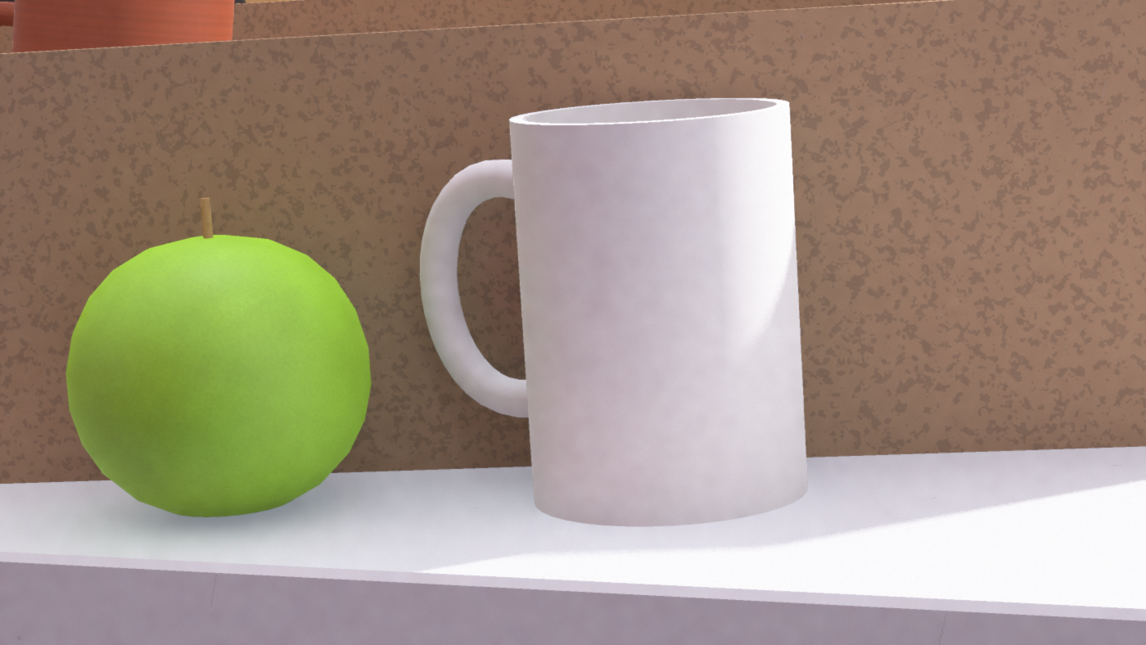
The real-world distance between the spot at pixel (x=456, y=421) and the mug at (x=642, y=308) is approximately 4 inches.
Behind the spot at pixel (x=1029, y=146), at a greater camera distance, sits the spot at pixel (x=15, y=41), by 14 inches.
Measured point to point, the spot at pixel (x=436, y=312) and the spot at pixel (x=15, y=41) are 16 inches apart.
